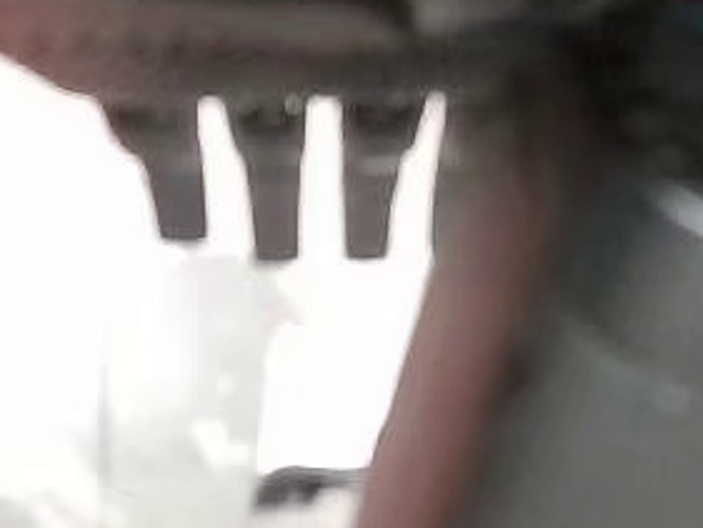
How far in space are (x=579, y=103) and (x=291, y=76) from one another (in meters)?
0.026

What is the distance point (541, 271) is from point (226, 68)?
3.5 cm

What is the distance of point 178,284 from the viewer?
494mm

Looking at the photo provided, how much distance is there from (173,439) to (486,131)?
0.445 meters

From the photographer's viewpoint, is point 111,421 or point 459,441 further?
point 111,421

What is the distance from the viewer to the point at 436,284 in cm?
6.5

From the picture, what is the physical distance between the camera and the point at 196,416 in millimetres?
476

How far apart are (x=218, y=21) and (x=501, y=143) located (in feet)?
0.078

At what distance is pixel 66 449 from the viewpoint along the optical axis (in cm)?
47.0

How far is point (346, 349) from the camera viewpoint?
1.581 ft

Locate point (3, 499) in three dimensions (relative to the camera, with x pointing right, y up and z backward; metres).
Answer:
(-0.219, -0.149, -0.462)

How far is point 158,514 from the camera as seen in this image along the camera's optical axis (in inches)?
18.16

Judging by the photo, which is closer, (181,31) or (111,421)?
(181,31)

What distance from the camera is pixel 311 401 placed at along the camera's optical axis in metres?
0.477

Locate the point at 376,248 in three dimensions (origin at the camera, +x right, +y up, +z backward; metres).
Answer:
(0.006, 0.003, -0.189)

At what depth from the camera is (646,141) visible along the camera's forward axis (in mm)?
48

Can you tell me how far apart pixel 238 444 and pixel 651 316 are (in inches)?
17.78

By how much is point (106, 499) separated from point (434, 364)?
17.95 inches

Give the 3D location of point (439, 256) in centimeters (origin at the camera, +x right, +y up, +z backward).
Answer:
(0.8, 0.1, -6.7)

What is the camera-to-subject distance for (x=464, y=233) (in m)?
0.061
